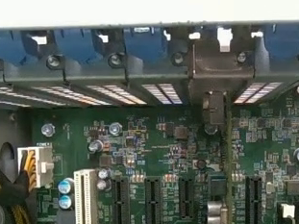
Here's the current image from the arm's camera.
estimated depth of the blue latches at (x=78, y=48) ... 12.0 centimetres.
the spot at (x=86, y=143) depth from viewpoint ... 24.1 centimetres.
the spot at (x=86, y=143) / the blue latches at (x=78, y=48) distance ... 12.8 centimetres.
